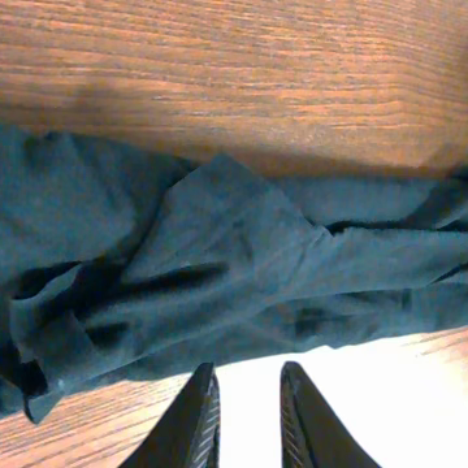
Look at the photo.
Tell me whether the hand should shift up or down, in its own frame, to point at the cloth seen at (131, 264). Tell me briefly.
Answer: Shift down.
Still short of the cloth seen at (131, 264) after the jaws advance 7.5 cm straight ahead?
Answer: Yes.
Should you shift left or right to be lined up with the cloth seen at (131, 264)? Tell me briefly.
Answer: It's left for the cloth seen at (131, 264).
